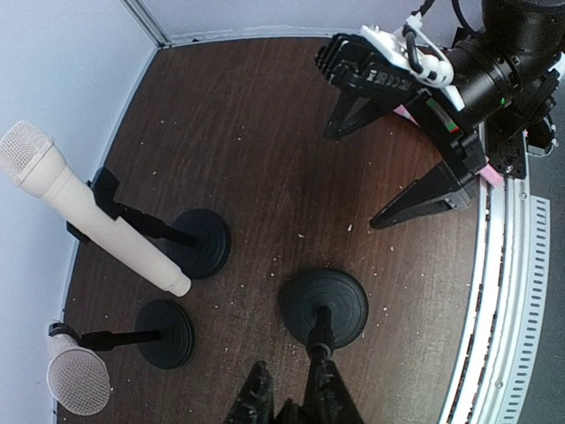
the depth at the spot at (207,382) in inches? Roughly is fine. Format: JSON

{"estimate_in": 15}

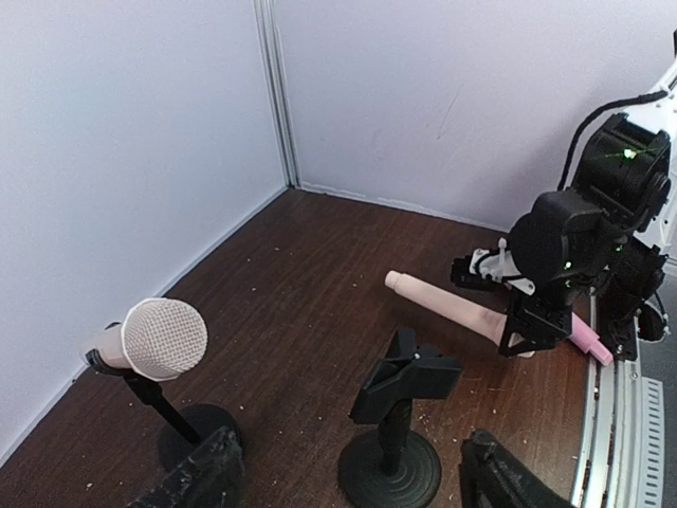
the depth at the spot at (200,47) in inches? Roughly is fine. Format: JSON

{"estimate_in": 22}

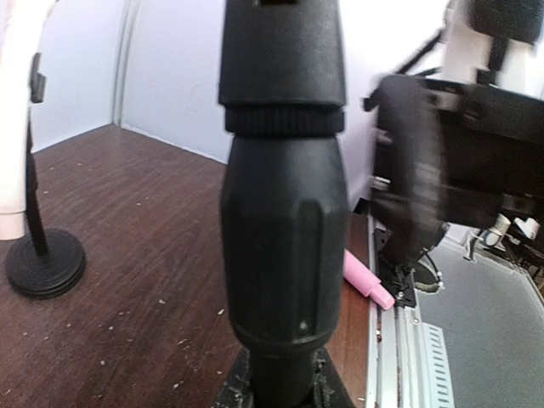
the depth at the spot at (68,42) in inches? Roughly is fine. Format: JSON

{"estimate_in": 17}

